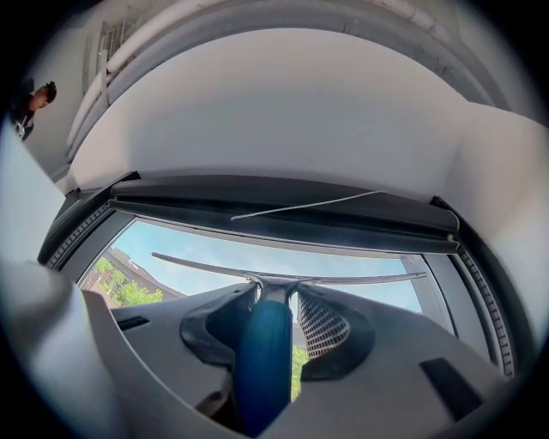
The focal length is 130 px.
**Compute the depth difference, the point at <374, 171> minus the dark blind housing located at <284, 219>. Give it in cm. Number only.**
6.2

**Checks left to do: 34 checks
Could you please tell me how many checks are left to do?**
34 checks

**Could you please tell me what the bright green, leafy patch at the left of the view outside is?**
It is foliage, seen through the glass.

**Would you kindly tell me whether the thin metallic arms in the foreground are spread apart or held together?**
They are spread apart, one to each side.

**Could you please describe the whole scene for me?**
This is a round, fisheye view of a pale interior with a wide glazed opening below a long dark bar, and sky and greenery visible outside. In the foreground there is a blue part with thin metallic arms spreading to the left and right, flanked by pale panels. A dark-haired person can be seen at the upper left, and pale curved pipes run across the top.

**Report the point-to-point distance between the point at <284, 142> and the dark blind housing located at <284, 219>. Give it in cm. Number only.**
14.5

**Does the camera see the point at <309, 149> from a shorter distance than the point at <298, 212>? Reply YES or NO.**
NO

